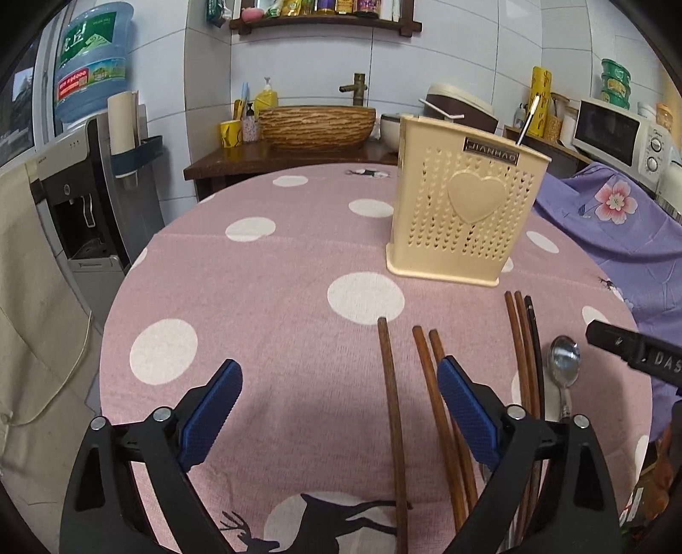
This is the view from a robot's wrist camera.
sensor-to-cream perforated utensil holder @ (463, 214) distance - 0.210 m
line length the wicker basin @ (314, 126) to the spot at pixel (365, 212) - 0.414 m
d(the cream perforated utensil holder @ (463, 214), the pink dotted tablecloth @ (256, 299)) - 0.203 m
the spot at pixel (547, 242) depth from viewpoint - 0.365 m
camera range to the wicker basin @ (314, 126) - 0.612 m
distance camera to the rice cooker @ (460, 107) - 0.706 m
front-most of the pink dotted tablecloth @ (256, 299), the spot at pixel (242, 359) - the spot at pixel (242, 359)
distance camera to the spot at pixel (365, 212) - 0.377 m
